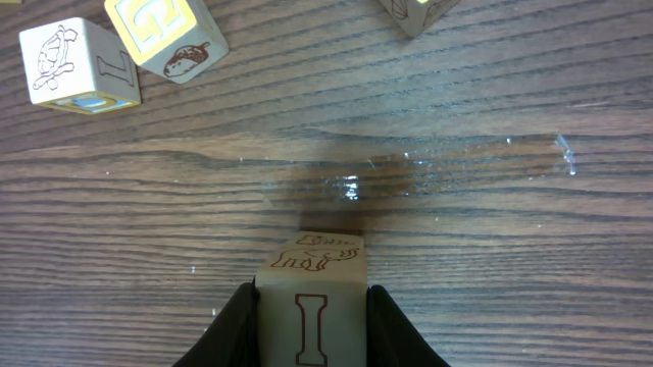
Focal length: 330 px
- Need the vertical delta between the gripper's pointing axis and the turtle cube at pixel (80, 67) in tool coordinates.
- Up by 58 mm
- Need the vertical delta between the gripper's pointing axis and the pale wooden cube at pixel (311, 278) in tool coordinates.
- Up by 14 mm
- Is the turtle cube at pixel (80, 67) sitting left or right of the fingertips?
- Left
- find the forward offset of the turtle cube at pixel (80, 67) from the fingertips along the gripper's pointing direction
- 67 mm
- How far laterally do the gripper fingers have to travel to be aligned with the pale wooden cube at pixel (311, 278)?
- Left by 3 mm
